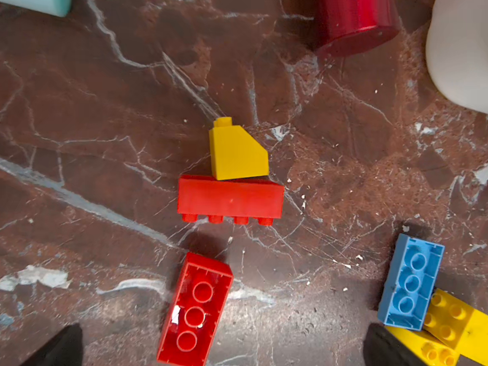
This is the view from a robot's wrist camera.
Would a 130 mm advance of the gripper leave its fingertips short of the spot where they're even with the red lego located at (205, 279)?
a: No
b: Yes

a: No

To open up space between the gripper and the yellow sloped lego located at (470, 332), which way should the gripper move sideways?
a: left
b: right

a: left

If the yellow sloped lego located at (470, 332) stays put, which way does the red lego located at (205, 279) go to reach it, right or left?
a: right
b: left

a: right

